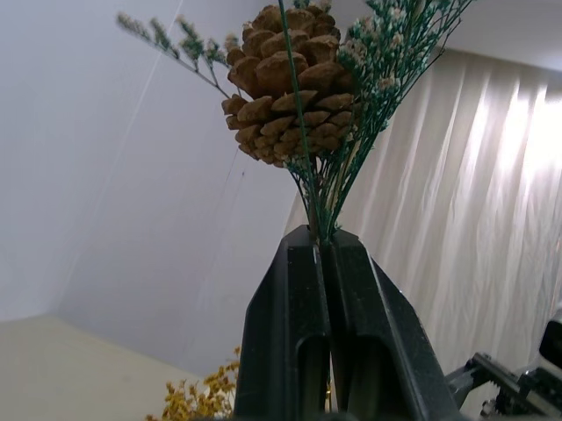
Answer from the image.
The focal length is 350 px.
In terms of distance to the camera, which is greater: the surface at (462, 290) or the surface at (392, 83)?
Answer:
The surface at (462, 290).
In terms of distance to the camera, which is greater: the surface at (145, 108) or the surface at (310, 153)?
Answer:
The surface at (145, 108).
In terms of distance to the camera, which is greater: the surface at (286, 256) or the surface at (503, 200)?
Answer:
The surface at (503, 200).
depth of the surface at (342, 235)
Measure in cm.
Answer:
9.1 centimeters.
